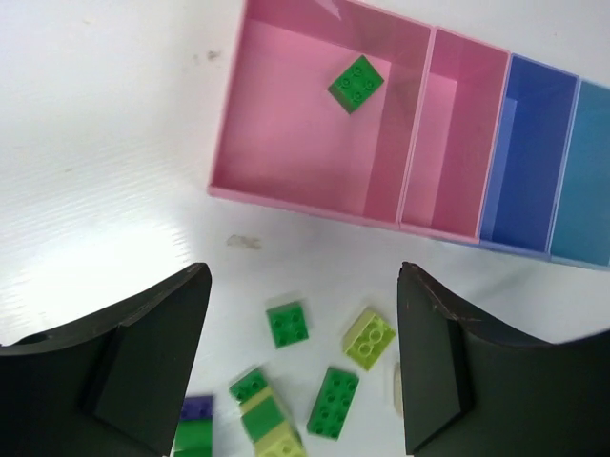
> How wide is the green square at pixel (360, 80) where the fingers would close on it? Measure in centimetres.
4.3 cm.
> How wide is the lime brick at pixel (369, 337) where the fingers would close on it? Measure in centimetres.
3.6 cm.
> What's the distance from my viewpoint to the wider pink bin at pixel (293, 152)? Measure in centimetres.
34.4 cm.
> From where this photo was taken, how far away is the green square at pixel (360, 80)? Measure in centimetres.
33.6 cm.
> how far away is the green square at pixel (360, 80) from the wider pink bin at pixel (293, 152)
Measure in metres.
0.089 m.
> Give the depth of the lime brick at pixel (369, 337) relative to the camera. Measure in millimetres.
349 mm.
